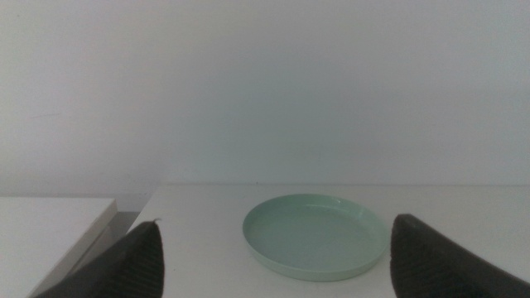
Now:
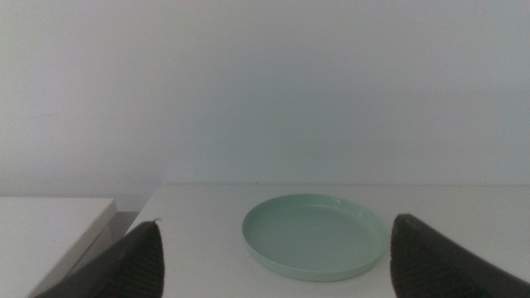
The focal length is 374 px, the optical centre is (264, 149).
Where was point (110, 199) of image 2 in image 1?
[111, 199]
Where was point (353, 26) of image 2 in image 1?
[353, 27]
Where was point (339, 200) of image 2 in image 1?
[340, 200]
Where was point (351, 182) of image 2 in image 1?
[351, 182]
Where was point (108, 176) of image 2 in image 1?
[109, 176]
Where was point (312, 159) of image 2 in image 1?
[312, 159]
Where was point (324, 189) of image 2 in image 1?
[324, 189]
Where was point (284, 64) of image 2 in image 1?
[284, 64]
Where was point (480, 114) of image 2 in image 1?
[480, 114]
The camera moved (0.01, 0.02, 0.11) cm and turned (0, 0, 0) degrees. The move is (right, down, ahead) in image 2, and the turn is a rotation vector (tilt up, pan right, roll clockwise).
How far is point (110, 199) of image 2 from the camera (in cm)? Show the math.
Same point in image 1: (111, 199)
Lens distortion: small
Without the rotation = (111, 199) rotated by (0, 0, 0) degrees = (111, 199)
Parallax in x = 111 − 110 = 1 px, too small to triangulate
Depth by eye ≈ 61.6 cm
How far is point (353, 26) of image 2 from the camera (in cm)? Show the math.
Same point in image 1: (353, 27)
Lens distortion: small
Without the rotation = (353, 27) rotated by (0, 0, 0) degrees = (353, 27)
Parallax in y = 27 − 26 = 1 px, too small to triangulate
Depth by eye ≈ 57.6 cm
